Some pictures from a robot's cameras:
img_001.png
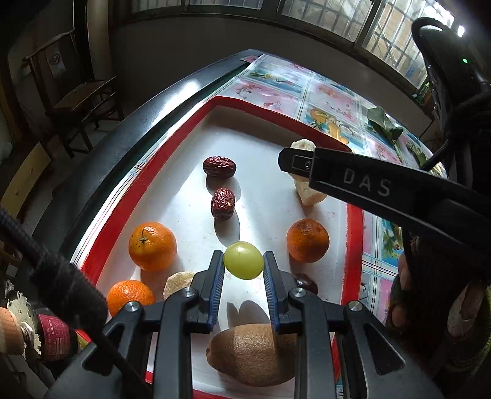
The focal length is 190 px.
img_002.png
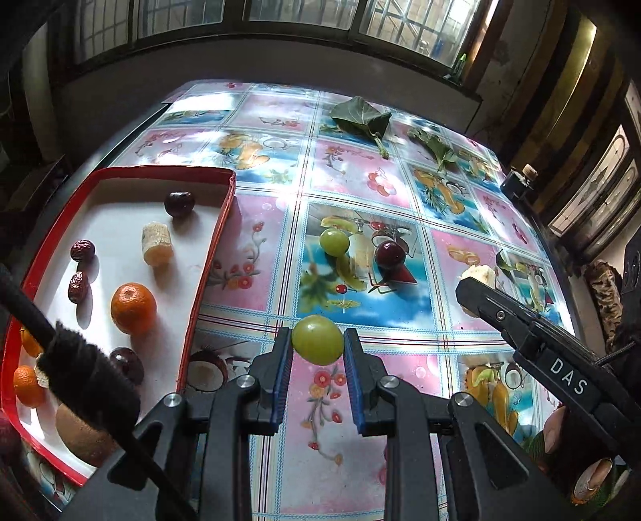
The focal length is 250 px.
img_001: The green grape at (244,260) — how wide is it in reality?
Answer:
1.0 inches
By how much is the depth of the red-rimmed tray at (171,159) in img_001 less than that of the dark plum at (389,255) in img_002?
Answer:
1.1 inches
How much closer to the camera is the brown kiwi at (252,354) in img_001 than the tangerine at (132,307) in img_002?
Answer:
1.7 inches
